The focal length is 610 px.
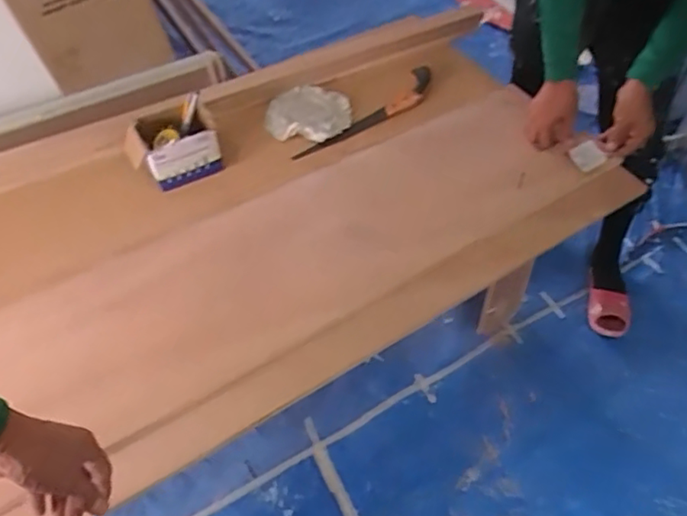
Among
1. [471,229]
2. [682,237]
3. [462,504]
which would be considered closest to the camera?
[471,229]

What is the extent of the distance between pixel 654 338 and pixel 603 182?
775 millimetres

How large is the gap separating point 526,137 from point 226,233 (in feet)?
2.031

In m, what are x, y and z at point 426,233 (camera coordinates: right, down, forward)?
(0.138, -0.040, 0.997)

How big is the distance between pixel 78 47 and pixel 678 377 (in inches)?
66.12

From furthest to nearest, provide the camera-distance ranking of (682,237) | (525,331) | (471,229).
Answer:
(682,237)
(525,331)
(471,229)

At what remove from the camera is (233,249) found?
1077 millimetres

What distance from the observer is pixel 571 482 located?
143.3 centimetres

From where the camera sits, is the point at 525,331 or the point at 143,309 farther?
the point at 525,331

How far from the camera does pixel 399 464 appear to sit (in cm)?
146.1

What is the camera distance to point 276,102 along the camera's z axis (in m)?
1.252

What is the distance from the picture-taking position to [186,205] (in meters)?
1.137

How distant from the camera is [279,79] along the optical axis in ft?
4.401

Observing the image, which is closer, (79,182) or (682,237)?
(79,182)

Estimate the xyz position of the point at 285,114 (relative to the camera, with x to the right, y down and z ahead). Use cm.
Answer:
(-11.6, -29.0, 122.8)

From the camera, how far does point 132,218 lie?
1.139 m

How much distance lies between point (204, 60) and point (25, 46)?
373 mm

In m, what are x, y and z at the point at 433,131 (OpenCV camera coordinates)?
(0.178, -0.250, 1.185)

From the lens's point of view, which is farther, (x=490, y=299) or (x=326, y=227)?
(x=490, y=299)

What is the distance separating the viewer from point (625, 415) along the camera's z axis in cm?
152.3

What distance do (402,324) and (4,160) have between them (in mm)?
794

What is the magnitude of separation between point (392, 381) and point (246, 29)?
160.1 centimetres

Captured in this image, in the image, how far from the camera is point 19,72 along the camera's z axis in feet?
4.160
